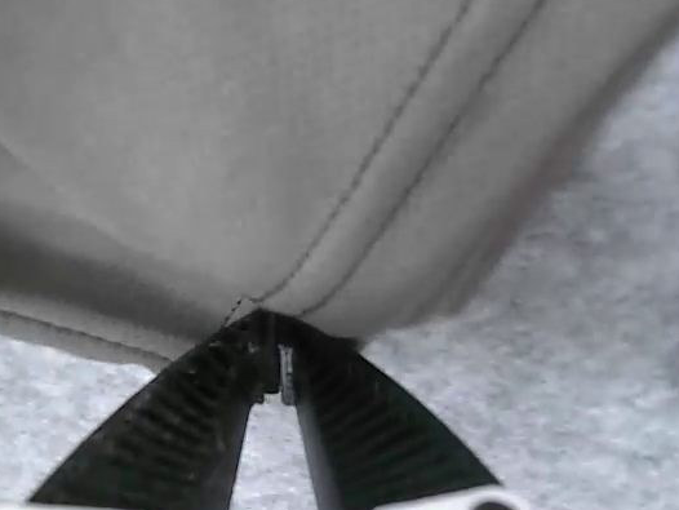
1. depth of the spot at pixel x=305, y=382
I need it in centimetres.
approximately 11.4 centimetres
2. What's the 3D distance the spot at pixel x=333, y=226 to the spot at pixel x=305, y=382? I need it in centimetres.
approximately 3.1 centimetres
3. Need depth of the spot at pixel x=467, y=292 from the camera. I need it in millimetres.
approximately 115 millimetres
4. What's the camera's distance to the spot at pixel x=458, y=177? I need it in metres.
approximately 0.100 metres
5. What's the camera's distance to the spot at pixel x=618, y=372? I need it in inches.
approximately 4.9 inches
